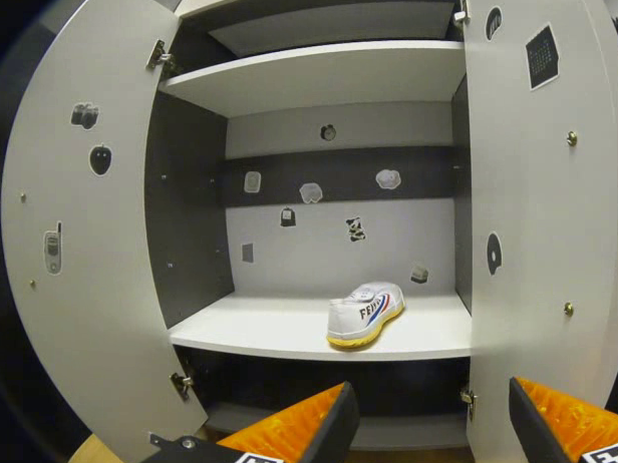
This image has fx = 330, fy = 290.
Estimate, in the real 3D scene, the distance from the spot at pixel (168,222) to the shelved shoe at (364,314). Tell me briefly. roughly 15 inches
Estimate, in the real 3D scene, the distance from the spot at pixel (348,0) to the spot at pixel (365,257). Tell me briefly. roughly 23 inches
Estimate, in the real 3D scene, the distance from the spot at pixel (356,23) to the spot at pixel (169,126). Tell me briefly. roughly 17 inches
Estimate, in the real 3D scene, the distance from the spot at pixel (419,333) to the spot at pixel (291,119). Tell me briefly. roughly 21 inches
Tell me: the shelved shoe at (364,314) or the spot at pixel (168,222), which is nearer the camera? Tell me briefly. The shelved shoe at (364,314), by the look of it.
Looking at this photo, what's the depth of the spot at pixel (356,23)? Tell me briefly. Roughly 21 inches from the viewpoint.
